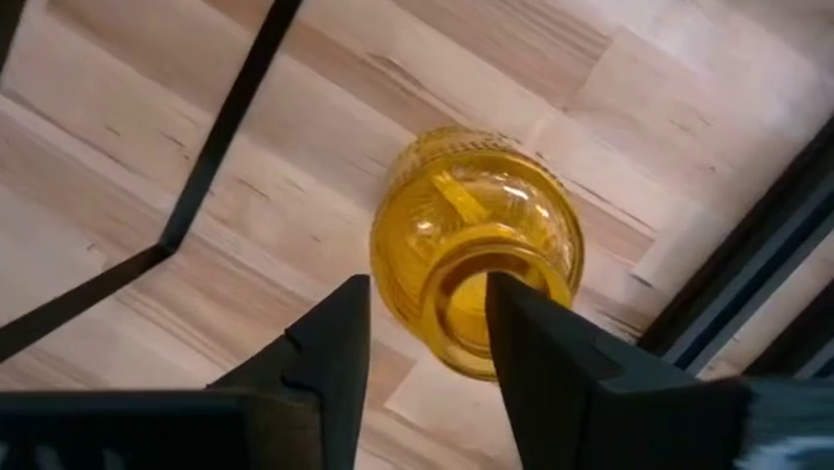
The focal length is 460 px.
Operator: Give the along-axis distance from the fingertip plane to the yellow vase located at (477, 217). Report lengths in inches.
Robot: 0.7 in more.
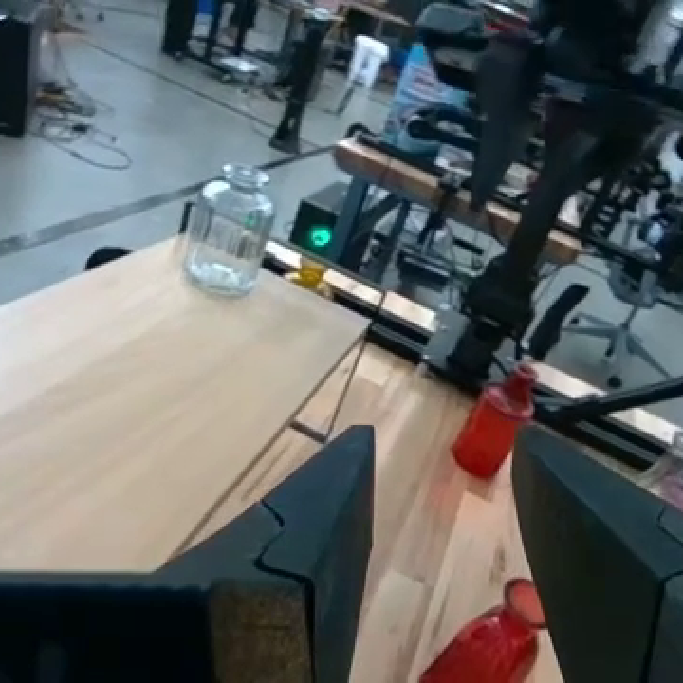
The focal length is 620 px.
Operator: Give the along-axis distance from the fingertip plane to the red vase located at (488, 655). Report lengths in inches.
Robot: 8.1 in more.
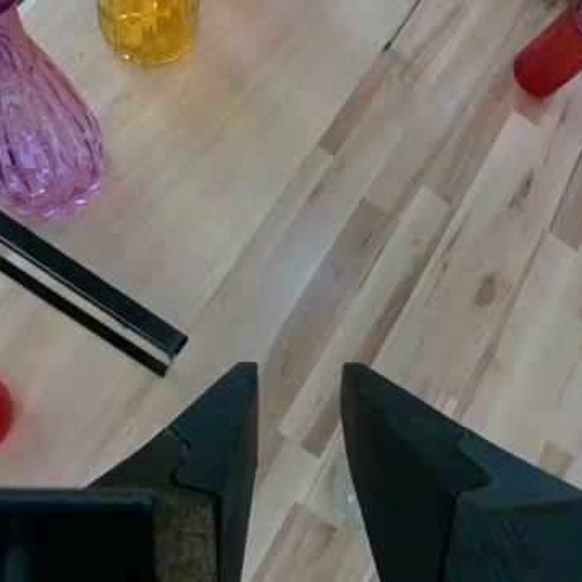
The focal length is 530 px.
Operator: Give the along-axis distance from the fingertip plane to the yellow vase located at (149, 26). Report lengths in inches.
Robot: 9.5 in more.
